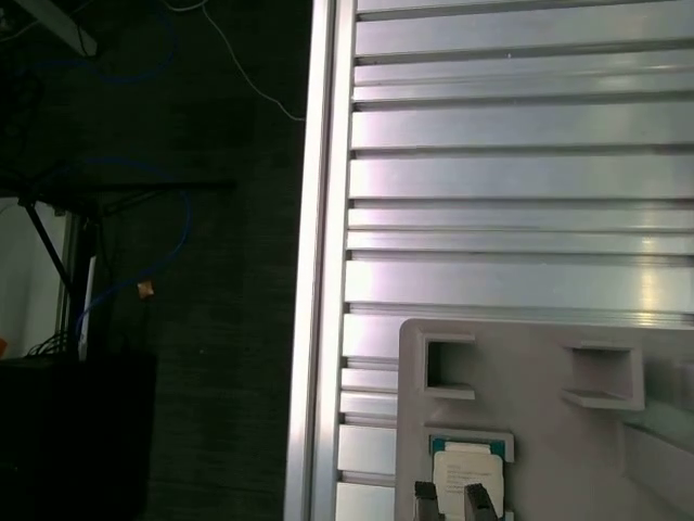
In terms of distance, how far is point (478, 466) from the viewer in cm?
28.2

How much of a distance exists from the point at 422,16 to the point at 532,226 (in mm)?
182

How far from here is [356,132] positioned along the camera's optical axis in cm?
33.1

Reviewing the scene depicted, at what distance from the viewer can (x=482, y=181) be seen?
317mm

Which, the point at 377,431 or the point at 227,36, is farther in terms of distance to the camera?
the point at 227,36

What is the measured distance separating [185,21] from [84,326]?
952 millimetres

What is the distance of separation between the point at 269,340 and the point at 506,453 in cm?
96.5

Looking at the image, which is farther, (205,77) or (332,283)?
(205,77)

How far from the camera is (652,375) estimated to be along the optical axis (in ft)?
0.989

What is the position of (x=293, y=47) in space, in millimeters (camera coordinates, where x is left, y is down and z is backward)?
(158, -650, -1265)

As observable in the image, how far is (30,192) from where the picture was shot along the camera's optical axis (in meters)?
1.157

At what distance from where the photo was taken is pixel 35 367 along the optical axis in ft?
3.327

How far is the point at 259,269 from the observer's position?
1210 millimetres

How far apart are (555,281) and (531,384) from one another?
76 mm

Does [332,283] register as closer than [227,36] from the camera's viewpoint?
Yes

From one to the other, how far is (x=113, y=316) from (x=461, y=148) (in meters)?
1.194

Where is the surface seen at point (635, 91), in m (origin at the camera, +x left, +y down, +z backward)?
(-0.216, -0.131, -0.317)

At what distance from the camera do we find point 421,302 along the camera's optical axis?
1.027 ft

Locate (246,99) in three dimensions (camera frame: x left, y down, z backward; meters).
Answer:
(0.292, -0.490, -1.253)

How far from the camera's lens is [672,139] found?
315 mm

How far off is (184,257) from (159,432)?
494mm
